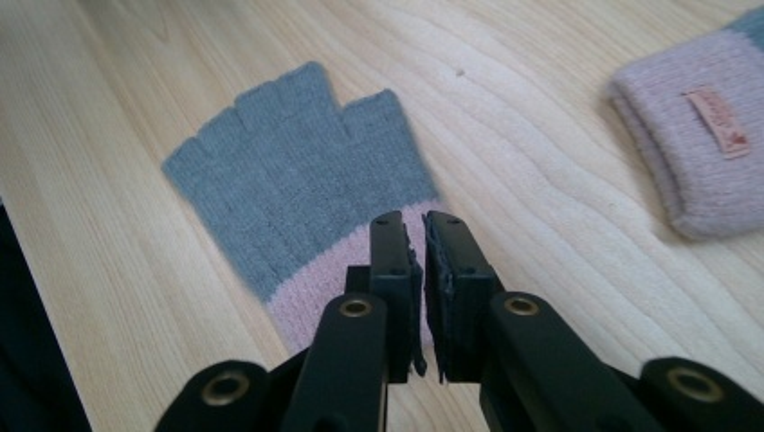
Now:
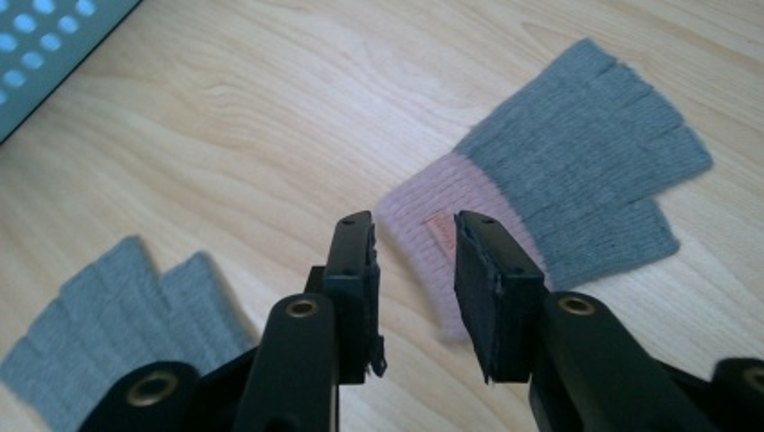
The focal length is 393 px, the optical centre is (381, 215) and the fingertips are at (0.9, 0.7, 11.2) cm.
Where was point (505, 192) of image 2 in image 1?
out of view
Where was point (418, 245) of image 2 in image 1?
[673, 117]
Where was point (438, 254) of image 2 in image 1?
[701, 130]
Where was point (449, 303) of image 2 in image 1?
[704, 185]
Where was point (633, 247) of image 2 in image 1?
out of view
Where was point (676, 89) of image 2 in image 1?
out of view
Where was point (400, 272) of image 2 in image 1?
[621, 155]
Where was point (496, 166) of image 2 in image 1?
out of view
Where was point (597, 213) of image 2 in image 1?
out of view
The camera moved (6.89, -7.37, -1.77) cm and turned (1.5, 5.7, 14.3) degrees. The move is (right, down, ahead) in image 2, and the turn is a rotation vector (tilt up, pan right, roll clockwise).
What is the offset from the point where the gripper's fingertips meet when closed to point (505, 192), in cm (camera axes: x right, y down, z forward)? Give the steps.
In image 1: out of view, so can't triangulate
Estimated depth ≈ 18.9 cm
Right of the camera = (x - centre x) * depth / focal length = (505 - 381) * 18.9 / 393 = 6.0 cm
Down from the camera = (y - centre y) * depth / focal length = (192 - 215) * 18.9 / 393 = -1.1 cm
From the fingertips = (right, down, depth) - fingertips = (6.0, -1.1, 18.9) - (0.9, 0.7, 11.2) = (5.1, -1.8, 7.7) cm
Is that point where the fingertips would close? no
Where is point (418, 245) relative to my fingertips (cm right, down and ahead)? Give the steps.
In image 1: (673, 117)
Lens distortion: small
Corrected for the turn = (673, 117) rotated by (-1.5, -5.7, -14.3) degrees = (586, 74)
Shift in y = 74 - 245 = -171 px
Pixels from centre = 74 - 215 = -141 px
Depth = (focal length * move down - pixels from centre * move ahead) / shift = (393 * (-7.37) - (-141) * (-1.77)) / (-171) = (-2896.41 - 249.57) / (-171) = -3145.98 / (-171) = 18.4 cm
Right of the camera = (x - centre x) * depth / focal length = (418 - 381) * 18.4 / 393 = 1.7 cm
Down from the camera = (y - centre y) * depth / focal length = (245 - 215) * 18.4 / 393 = 1.4 cm
From the fingertips = (right, down, depth) - fingertips = (1.7, 1.4, 18.4) - (0.9, 0.7, 11.2) = (0.8, 0.7, 7.2) cm
Is that point where the fingertips would close? no
